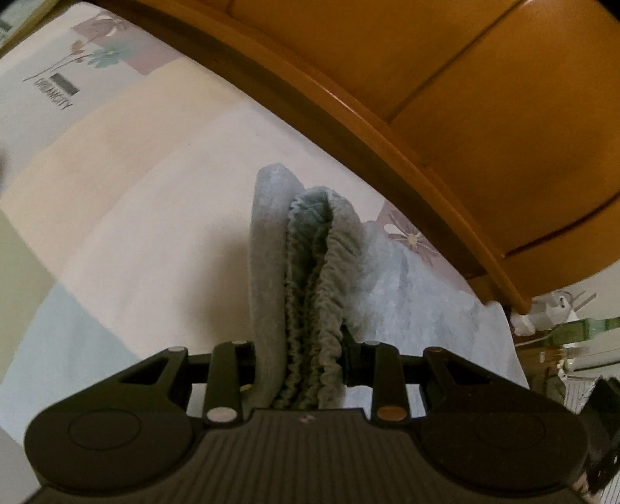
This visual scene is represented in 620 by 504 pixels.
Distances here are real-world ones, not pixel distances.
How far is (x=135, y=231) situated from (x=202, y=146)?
117 mm

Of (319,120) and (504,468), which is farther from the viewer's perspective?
(319,120)

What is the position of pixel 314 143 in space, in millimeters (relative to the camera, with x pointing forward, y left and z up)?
(348, -11, 150)

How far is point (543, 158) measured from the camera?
230mm

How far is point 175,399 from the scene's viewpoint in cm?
6.9

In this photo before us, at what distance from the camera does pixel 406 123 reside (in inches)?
11.97

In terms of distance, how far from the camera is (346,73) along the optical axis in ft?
0.944

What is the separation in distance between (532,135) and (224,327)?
1.243 ft

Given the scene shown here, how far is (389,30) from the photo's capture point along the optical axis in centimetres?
22.5

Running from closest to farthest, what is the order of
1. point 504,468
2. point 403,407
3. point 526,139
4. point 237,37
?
1. point 504,468
2. point 403,407
3. point 526,139
4. point 237,37

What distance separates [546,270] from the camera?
313mm

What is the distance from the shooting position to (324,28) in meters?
0.251

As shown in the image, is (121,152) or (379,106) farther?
(379,106)

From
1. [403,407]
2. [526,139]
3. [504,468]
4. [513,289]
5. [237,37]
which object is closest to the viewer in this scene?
[504,468]

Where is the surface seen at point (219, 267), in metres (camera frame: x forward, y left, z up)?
(0.256, 0.079, -0.006)

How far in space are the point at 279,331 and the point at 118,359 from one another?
7.22 inches

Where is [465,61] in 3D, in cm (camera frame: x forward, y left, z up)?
(21.1, -16.6, 20.8)

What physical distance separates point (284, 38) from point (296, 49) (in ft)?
0.072

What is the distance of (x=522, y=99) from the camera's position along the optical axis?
0.203m

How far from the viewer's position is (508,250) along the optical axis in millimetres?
340

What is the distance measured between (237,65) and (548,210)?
0.442m

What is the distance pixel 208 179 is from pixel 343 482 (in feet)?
0.933

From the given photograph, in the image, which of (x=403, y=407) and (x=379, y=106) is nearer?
(x=403, y=407)
